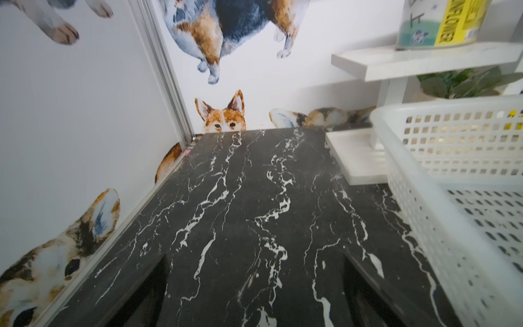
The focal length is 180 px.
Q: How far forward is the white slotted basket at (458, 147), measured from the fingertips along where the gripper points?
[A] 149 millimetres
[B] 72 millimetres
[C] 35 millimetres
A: [A] 149 millimetres
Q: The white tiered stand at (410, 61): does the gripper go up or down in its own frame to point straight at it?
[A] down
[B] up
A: [B] up
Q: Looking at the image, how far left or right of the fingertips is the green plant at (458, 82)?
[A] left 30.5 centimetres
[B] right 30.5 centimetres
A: [B] right 30.5 centimetres
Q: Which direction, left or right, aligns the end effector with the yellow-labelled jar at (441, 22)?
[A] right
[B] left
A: [A] right
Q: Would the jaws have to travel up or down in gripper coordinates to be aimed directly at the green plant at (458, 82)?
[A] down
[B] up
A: [B] up
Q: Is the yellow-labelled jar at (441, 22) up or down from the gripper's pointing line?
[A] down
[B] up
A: [B] up
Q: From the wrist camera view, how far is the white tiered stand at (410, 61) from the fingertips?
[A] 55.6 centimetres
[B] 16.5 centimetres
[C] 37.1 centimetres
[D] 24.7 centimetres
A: [D] 24.7 centimetres
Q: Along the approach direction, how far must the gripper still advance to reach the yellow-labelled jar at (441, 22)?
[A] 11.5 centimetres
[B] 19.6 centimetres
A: [B] 19.6 centimetres
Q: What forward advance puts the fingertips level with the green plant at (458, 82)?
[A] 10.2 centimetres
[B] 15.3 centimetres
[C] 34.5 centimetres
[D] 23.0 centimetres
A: [D] 23.0 centimetres
